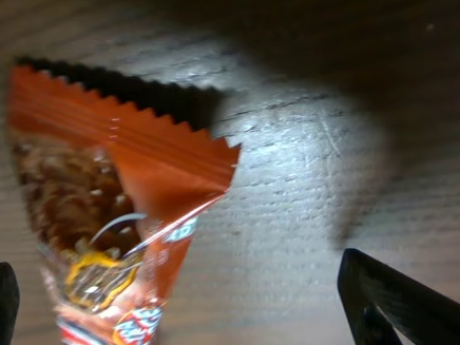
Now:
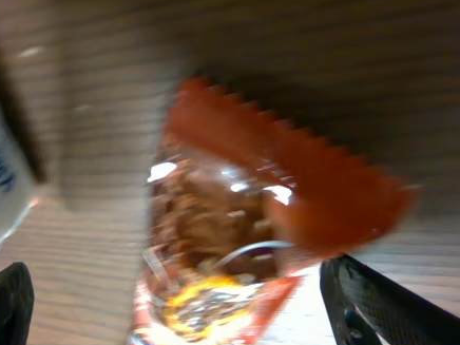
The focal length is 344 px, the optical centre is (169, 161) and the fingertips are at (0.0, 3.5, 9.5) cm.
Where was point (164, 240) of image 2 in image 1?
[39, 226]
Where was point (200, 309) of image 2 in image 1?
[90, 284]
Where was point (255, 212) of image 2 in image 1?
[111, 188]
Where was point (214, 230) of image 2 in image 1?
[82, 210]
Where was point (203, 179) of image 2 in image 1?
[59, 164]
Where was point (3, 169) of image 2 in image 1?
out of view
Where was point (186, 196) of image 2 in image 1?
[49, 182]
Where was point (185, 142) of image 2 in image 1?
[32, 130]
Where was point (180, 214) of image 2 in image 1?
[47, 200]
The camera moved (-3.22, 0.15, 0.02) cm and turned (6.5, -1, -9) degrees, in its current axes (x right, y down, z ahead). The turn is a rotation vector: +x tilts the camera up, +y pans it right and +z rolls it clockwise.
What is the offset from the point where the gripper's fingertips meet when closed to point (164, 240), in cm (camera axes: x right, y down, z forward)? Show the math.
In image 1: (39, 226)
Lens distortion: small
Without the rotation = (39, 226) rotated by (-6.5, 1, 9) degrees = (31, 245)
Shift in x = 31 - 164 = -133 px
Pixels from centre = 31 - 169 = -138 px
Depth = (focal length * move right - pixels from centre * move ahead) / shift = (344 * (-3.22) - (-138) * 0.02) / (-133) = (-1107.68 - (-2.76)) / (-133) = -1104.92 / (-133) = 8.3 cm
Right of the camera = (x - centre x) * depth / focal length = (164 - 169) * 8.3 / 344 = -0.1 cm
Down from the camera = (y - centre y) * depth / focal length = (240 - 161) * 8.3 / 344 = 1.9 cm
Offset = (right, down, depth) - fingertips = (-0.1, 1.9, 8.3) - (0.0, 3.5, 9.5) = (-0.1, -1.6, -1.2) cm
Is that point where the fingertips would close? no
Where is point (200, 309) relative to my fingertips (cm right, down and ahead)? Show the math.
In image 1: (90, 284)
Lens distortion: small
Without the rotation = (90, 284) rotated by (-6.5, 1, 9) degrees = (71, 315)
Shift in x = 71 - 200 = -129 px
Pixels from centre = 71 - 169 = -98 px
Depth = (focal length * move right - pixels from centre * move ahead) / shift = (344 * (-3.22) - (-98) * 0.02) / (-129) = (-1107.68 - (-1.96)) / (-129) = -1105.72 / (-129) = 8.6 cm
Right of the camera = (x - centre x) * depth / focal length = (200 - 169) * 8.6 / 344 = 0.8 cm
Down from the camera = (y - centre y) * depth / focal length = (309 - 161) * 8.6 / 344 = 3.7 cm
Offset = (right, down, depth) - fingertips = (0.8, 3.7, 8.6) - (0.0, 3.5, 9.5) = (0.8, 0.2, -0.9) cm
Is that point where the fingertips would close? yes
